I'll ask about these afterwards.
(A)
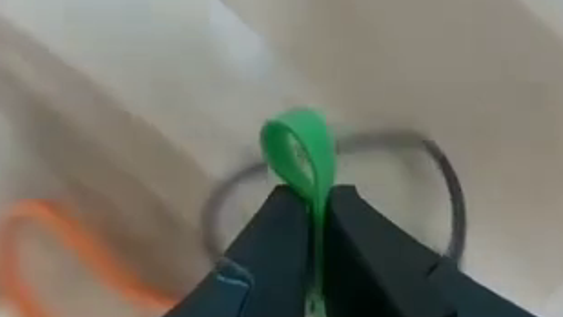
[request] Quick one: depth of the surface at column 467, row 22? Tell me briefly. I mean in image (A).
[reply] Around 131 mm.
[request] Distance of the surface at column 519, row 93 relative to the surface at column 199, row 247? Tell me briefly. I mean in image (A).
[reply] Estimated: 83 mm.
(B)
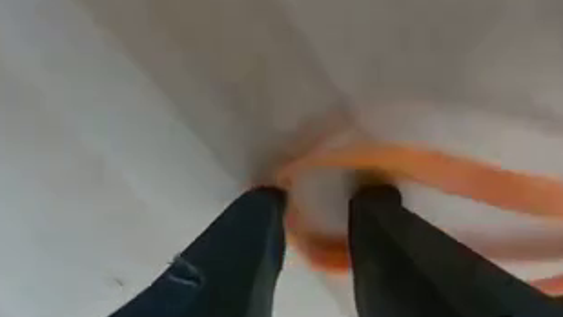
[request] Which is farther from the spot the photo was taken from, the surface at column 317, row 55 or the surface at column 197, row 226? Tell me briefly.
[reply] That would be the surface at column 197, row 226.
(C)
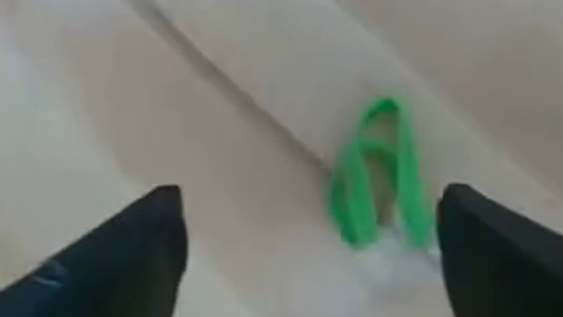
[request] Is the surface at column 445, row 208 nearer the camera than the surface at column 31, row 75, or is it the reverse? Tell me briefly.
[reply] the surface at column 445, row 208
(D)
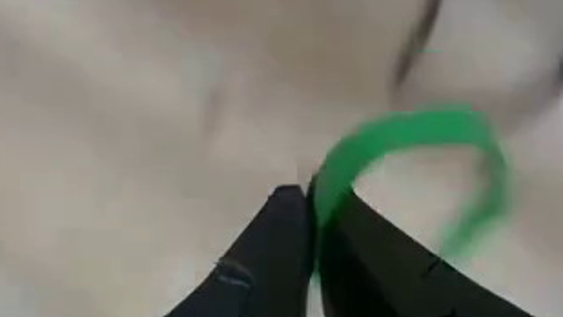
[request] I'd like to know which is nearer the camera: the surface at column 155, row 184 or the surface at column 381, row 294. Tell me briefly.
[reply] Going with the surface at column 381, row 294.
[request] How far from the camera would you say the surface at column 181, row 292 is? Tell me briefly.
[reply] Around 217 mm.
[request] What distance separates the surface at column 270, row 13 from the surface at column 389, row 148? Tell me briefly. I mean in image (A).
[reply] Approximately 41 mm.
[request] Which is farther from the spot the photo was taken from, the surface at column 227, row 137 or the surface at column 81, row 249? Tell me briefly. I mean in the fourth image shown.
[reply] It would be the surface at column 81, row 249.
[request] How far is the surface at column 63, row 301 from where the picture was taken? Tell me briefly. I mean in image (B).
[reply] Looks like 126 mm.
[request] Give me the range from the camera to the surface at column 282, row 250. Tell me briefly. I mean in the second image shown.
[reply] Roughly 108 mm.
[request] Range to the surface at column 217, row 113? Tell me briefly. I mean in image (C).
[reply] Maybe 182 mm.
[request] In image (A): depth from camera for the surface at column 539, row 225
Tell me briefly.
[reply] Looks like 141 mm.
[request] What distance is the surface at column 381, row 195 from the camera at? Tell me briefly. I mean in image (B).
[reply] Estimated at 104 mm.
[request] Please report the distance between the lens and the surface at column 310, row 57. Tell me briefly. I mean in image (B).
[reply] 91 mm, roughly.
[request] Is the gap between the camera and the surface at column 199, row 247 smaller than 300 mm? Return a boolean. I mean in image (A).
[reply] True
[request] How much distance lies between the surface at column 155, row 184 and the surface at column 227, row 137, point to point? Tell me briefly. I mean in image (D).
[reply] approx 31 mm
